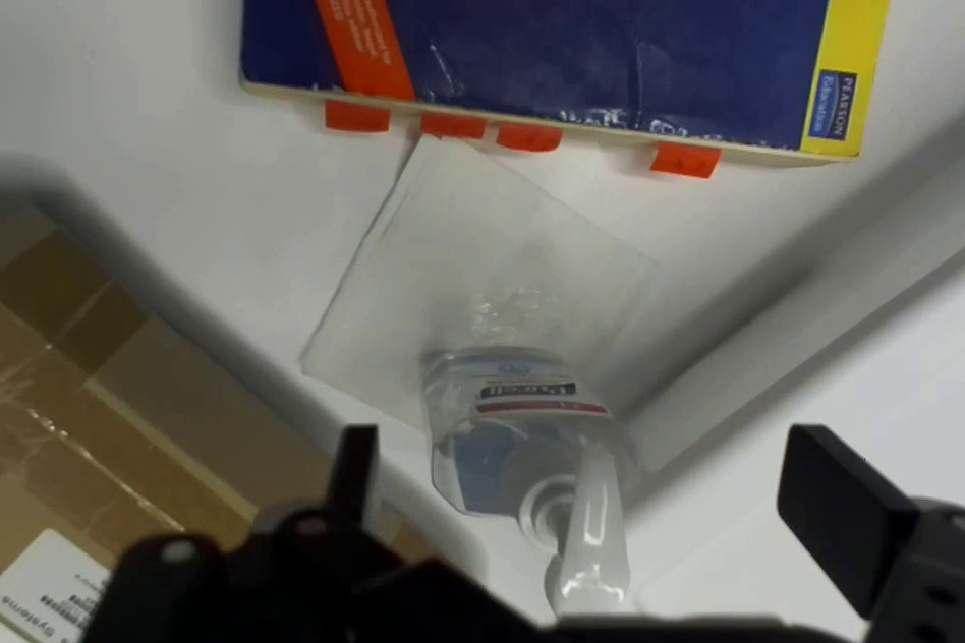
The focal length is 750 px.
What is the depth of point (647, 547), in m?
0.246
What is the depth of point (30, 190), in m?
0.313
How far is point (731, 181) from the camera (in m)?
0.336
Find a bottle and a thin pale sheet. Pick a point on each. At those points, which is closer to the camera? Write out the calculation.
Bottle: pixel (533, 454), depth ≈ 23.3 cm
Thin pale sheet: pixel (488, 268), depth ≈ 33.8 cm
Compare the depths: 23.3 < 33.8
Answer: bottle
